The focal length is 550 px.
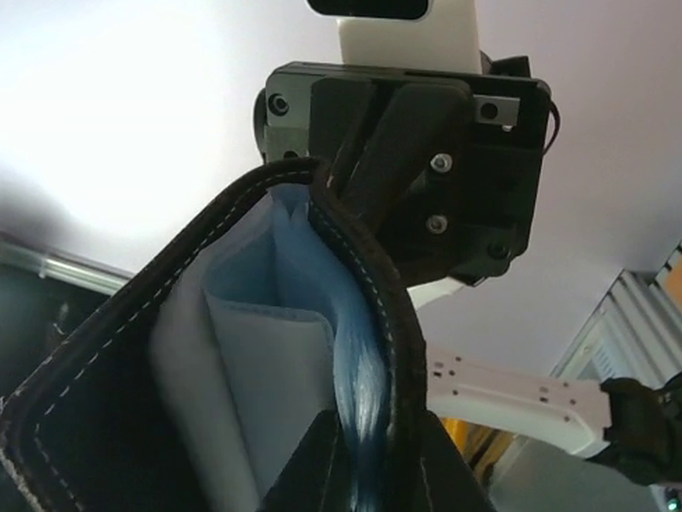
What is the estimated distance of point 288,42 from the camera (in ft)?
2.239

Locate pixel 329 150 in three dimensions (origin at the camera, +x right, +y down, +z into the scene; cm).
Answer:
(-0.3, -3.1, 16.0)

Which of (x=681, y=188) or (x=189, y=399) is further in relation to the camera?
(x=681, y=188)

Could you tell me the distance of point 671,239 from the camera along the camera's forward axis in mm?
765

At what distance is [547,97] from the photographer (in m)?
0.177

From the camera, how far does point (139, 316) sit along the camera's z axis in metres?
0.105

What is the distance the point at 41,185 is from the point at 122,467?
83.5 centimetres

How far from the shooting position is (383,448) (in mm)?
76

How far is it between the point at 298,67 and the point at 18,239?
0.836m

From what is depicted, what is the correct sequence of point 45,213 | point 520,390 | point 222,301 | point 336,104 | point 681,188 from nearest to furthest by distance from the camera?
point 222,301 < point 336,104 < point 520,390 < point 681,188 < point 45,213

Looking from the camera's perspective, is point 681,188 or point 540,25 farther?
point 681,188

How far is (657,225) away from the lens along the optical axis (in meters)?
0.756

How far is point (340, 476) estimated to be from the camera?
0.073 metres

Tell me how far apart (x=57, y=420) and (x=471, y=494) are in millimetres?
70

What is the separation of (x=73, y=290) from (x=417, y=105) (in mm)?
870

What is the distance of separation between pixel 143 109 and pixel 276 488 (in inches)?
29.94

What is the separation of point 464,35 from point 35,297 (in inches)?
35.69

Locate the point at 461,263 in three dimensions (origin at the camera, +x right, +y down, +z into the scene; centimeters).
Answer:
(4.4, 0.3, 20.0)

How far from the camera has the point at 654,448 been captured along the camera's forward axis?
0.499m

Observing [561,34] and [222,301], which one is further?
[561,34]

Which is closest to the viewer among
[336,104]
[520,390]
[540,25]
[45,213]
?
[336,104]

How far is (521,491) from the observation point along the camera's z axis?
90.0 cm

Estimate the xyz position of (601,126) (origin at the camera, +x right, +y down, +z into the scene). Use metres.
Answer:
(0.341, -0.169, 0.692)
